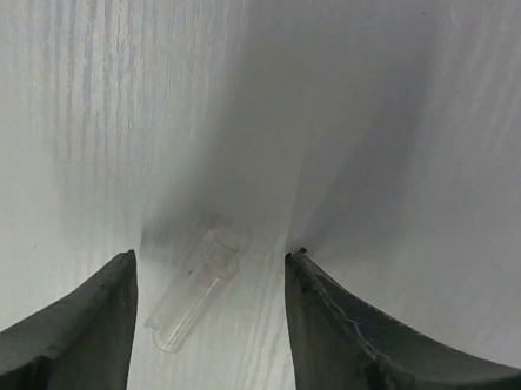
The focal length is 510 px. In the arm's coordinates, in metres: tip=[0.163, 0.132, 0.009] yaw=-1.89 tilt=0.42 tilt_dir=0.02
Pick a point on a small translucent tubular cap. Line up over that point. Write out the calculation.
Small translucent tubular cap: pixel (208, 270)
Where the gripper would land: (212, 251)
Gap right in the image: about -0.002 m
Gap up in the image: about -0.008 m
Image right, in the arm's axes = (cos(yaw), sin(yaw)) = (cos(-1.89), sin(-1.89)) = (-0.314, -0.949)
Image up, in the arm's axes = (-sin(yaw), cos(yaw)) = (0.949, -0.314)
Move = gap right * image right + gap up * image up = -0.002 * (-0.314, -0.949) + (-0.008) * (0.949, -0.314) = (-0.007, 0.004) m
New position = tip + move = (0.163, 0.132) + (-0.007, 0.004) = (0.156, 0.136) m
Distance to move = sqrt((-0.007)^2 + 0.004^2) = 0.008 m
Lined up before moving (within 0.02 m)? 0.008 < 0.02, so yes
